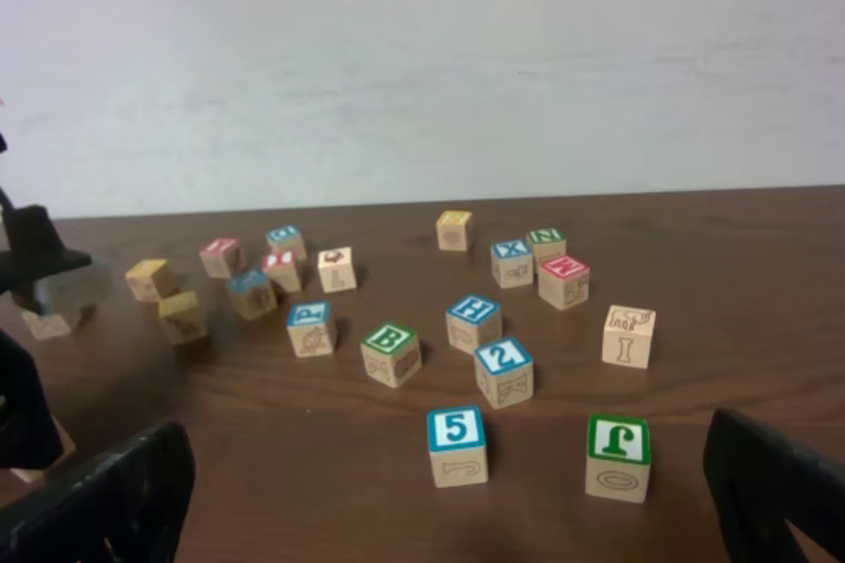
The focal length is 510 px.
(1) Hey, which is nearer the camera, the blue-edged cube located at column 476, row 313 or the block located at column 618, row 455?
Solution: It looks like the block is nearer.
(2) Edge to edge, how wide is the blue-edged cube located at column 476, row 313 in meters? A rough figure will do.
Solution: Looks like 0.04 m.
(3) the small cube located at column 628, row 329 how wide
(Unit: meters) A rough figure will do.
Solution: Close to 0.03 m.
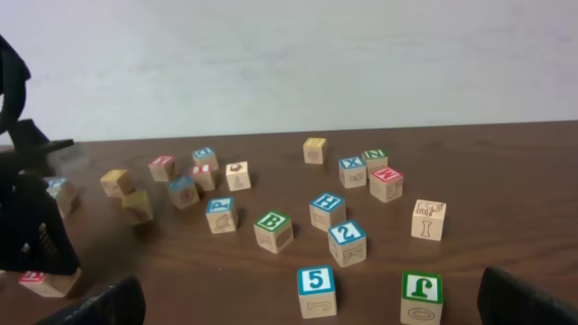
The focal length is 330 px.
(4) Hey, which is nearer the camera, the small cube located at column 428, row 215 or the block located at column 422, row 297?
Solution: It looks like the block is nearer.
